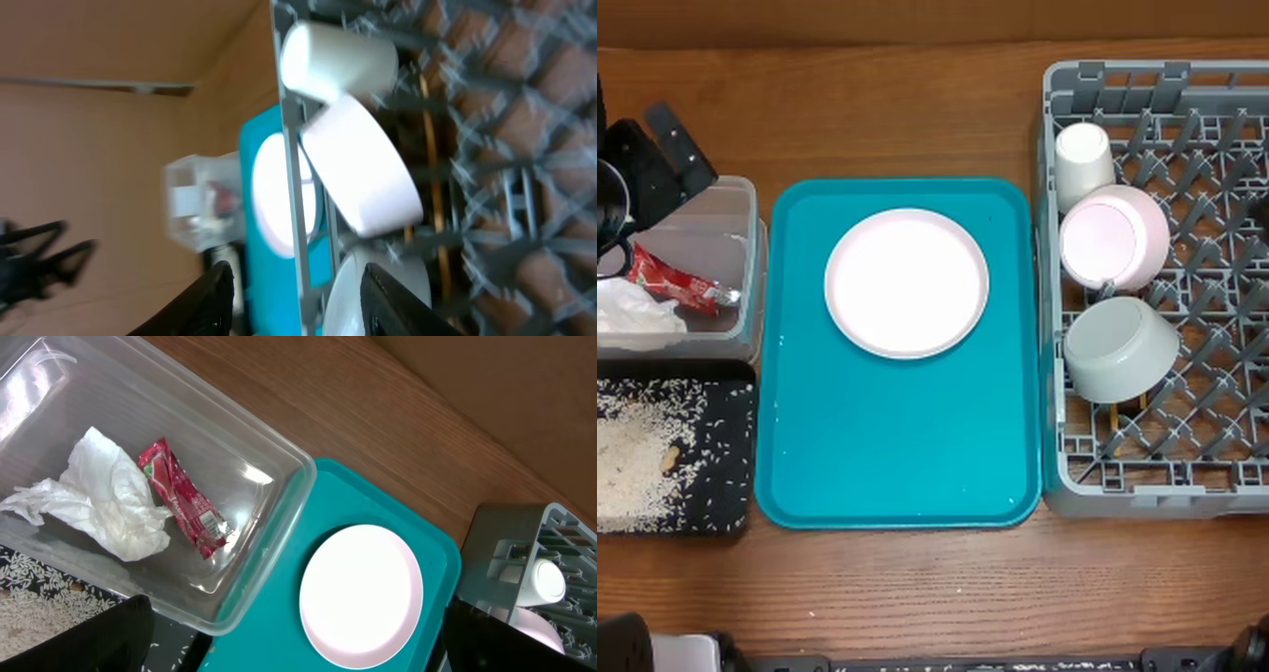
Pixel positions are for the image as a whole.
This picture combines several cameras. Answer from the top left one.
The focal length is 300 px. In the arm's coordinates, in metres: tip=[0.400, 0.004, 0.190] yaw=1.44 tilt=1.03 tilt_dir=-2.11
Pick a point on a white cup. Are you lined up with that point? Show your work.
White cup: at (337, 61)
Spot straight below the gripper: (537, 208)
Gap right in the image ~ -0.117 m
Gap up in the image ~ 0.109 m
Image right, in the arm's axes = (cos(yaw), sin(yaw)) = (cos(1.44), sin(1.44)) = (0.130, 0.991)
Image up, in the arm's axes = (-sin(yaw), cos(yaw)) = (-0.991, 0.130)
Move = gap right * image right + gap up * image up = -0.117 * (0.130, 0.991) + 0.109 * (-0.991, 0.130) = (-0.123, -0.102) m
Target = tip + move = (0.400, 0.004) + (-0.123, -0.102) = (0.277, -0.098) m
Length of the move = sqrt((-0.123)**2 + (-0.102)**2) = 0.160 m
Lined up (within 0.02 m)? 0.160 >= 0.02, so no
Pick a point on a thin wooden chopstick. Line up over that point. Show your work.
Thin wooden chopstick: at (434, 187)
Spot straight below the gripper: (537, 208)
Gap right in the image ~ -0.069 m
Gap up in the image ~ 0.006 m
Image right, in the arm's axes = (cos(yaw), sin(yaw)) = (cos(1.44), sin(1.44)) = (0.130, 0.991)
Image up, in the arm's axes = (-sin(yaw), cos(yaw)) = (-0.991, 0.130)
Move = gap right * image right + gap up * image up = -0.069 * (0.130, 0.991) + 0.006 * (-0.991, 0.130) = (-0.015, -0.068) m
Target = tip + move = (0.400, 0.004) + (-0.015, -0.068) = (0.385, -0.064) m
Length of the move = sqrt((-0.015)**2 + (-0.068)**2) = 0.070 m
Lined up already (within 0.02 m)? 0.070 >= 0.02, so no
